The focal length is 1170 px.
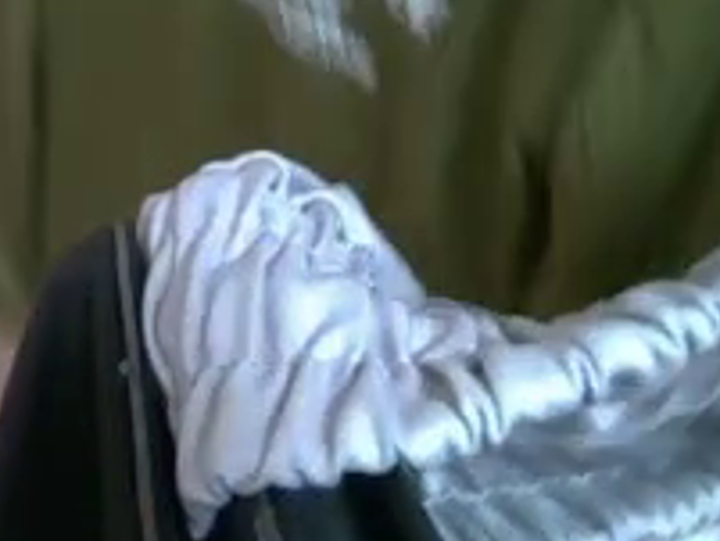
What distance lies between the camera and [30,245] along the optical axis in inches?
30.72

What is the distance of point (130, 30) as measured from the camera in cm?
67.1

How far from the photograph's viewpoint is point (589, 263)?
1.914 feet

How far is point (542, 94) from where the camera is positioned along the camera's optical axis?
1.822 ft

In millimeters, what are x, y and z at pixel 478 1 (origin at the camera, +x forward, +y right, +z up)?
(562, 48, 121)

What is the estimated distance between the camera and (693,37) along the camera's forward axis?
51.6cm

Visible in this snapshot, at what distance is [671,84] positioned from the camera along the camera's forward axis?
52.7cm

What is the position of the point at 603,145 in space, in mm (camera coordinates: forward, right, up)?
(543, 98, 53)

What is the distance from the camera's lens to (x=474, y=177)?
0.598 m

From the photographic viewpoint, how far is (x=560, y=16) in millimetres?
538

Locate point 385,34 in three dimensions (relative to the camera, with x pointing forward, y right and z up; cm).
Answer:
(59.5, 0.8, 11.5)

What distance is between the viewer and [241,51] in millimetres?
643
